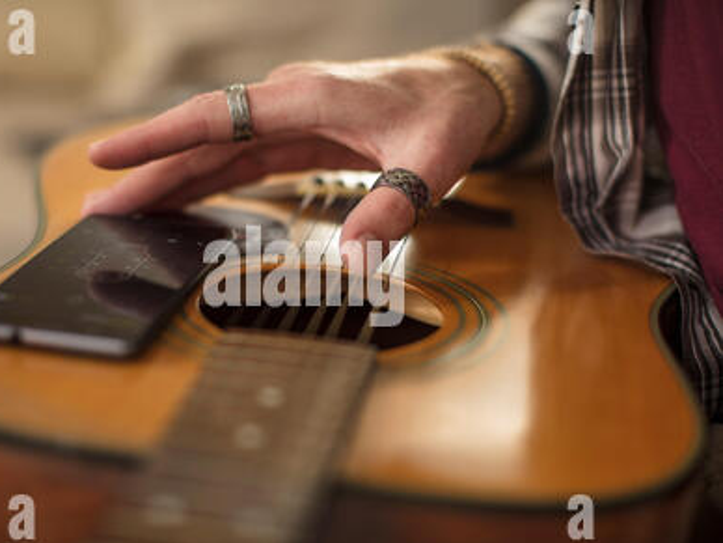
Input: How long is the silver ring at pixel column 239, row 112, measured along its longest visible side in inches? Round it. Tell me briefly.
Output: close to 1 inch
Input: If I'm looking through this camera, how far away is the smartphone in inches? Round it. Answer in a sentence.
Output: The camera is 19 inches from the smartphone.
